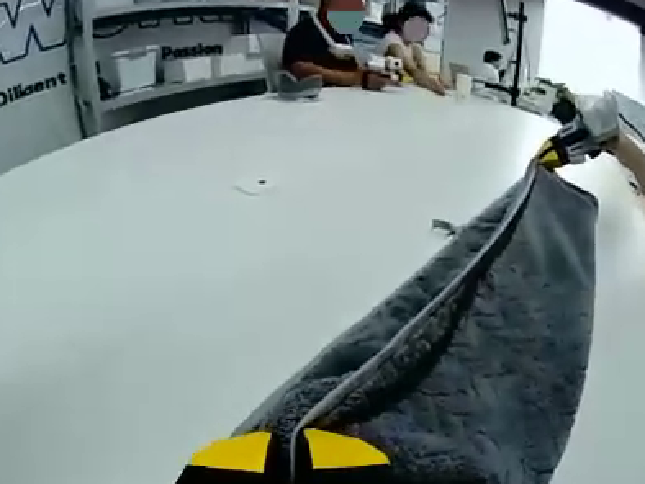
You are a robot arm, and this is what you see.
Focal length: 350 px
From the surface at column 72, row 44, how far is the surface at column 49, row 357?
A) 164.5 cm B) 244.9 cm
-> B)
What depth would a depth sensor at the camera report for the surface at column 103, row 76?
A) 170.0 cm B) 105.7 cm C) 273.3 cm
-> A)
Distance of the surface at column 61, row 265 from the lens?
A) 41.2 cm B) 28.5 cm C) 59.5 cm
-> B)
